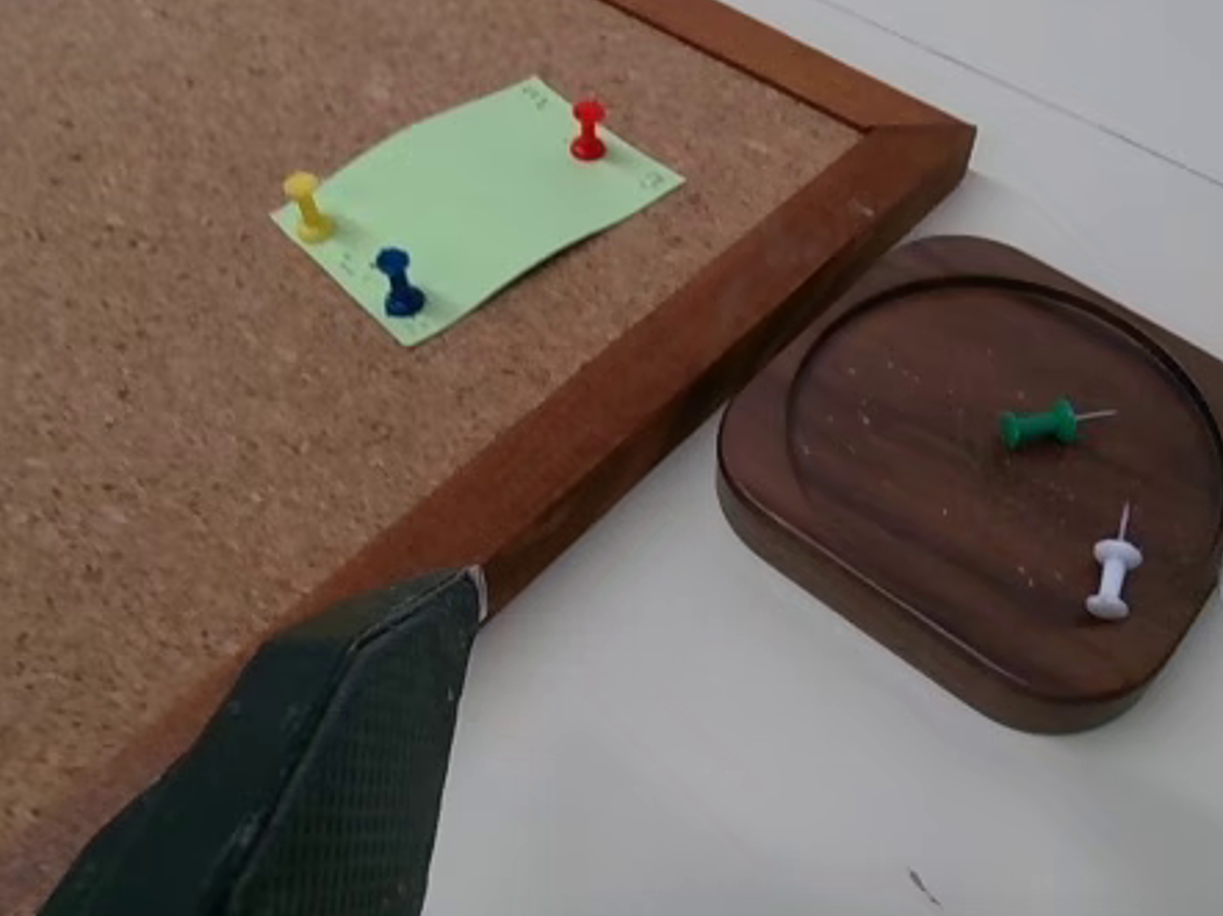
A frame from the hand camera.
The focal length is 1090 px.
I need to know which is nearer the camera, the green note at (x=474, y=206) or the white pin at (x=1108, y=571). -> The white pin.
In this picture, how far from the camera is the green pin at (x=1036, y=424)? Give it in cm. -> 20.2 cm.
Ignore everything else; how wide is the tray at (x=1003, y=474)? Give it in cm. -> 8.8 cm.
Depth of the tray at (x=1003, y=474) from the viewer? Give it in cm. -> 20.0 cm.
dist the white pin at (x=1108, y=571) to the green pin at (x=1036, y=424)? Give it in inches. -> 1.3 in.
